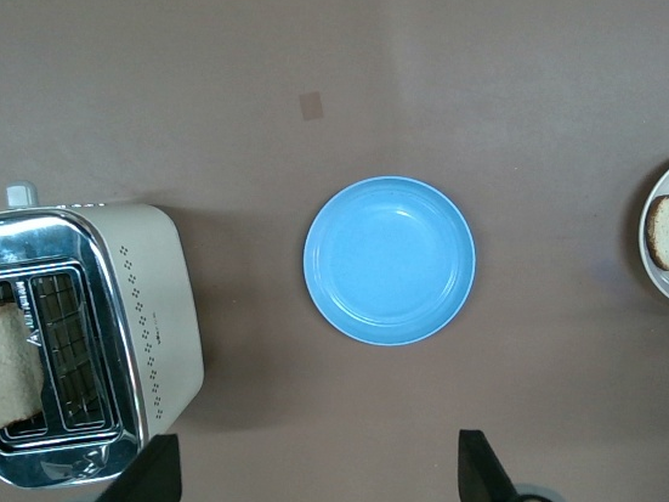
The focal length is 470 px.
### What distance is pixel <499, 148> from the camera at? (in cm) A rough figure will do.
54

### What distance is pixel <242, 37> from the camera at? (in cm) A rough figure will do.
54

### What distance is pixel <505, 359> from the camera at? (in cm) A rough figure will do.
57

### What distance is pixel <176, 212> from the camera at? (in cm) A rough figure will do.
57

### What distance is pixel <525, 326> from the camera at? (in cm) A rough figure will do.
57

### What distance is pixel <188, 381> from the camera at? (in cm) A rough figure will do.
52

